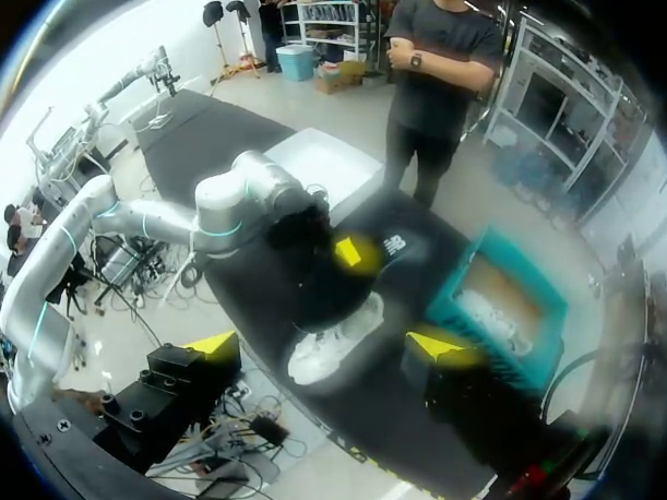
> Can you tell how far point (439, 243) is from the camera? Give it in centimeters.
69.2 cm
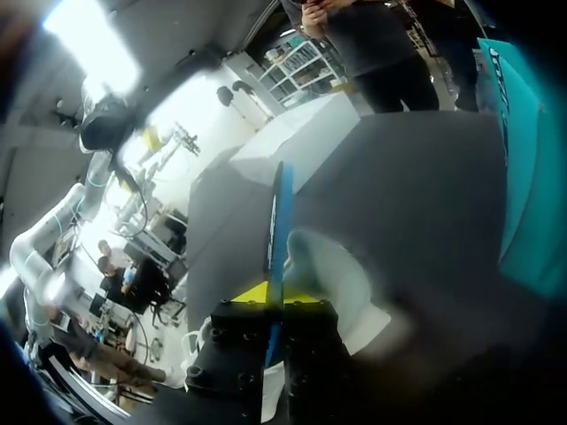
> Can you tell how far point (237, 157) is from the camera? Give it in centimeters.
58.9 cm
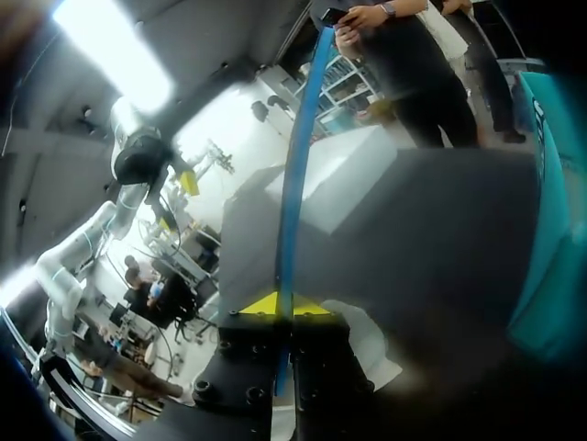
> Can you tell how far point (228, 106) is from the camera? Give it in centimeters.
396.1 cm
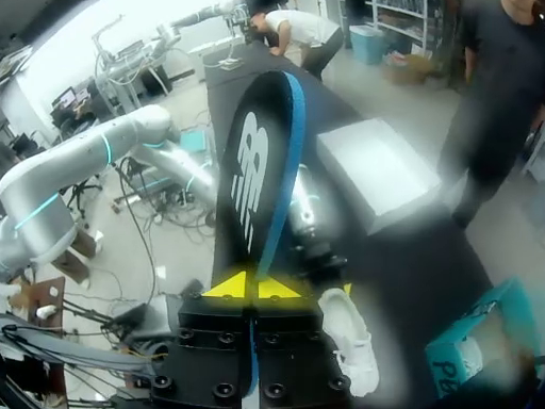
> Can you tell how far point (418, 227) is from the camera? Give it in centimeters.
59.1 cm
